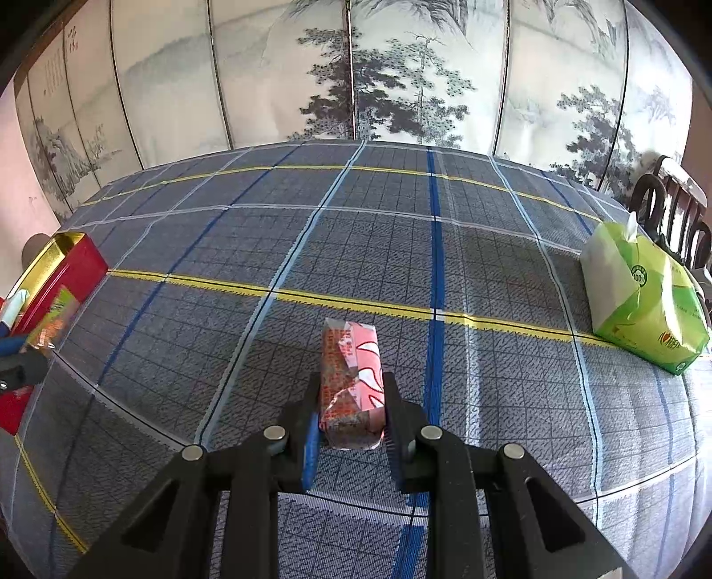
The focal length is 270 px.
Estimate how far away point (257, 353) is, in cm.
14.4
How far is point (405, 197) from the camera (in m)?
0.251
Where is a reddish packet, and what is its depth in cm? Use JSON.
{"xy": [352, 413], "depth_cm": 9.1}
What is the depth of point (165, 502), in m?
0.045
